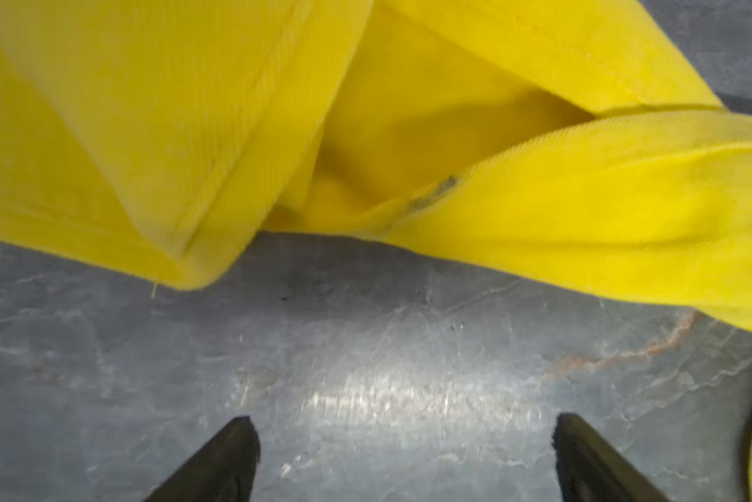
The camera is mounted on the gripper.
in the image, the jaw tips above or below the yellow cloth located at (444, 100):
below
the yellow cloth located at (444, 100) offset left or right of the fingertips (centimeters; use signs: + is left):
-1.9
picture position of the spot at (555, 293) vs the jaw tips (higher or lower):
higher
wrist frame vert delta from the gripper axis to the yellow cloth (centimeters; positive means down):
-7.4
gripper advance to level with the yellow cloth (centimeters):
7.9
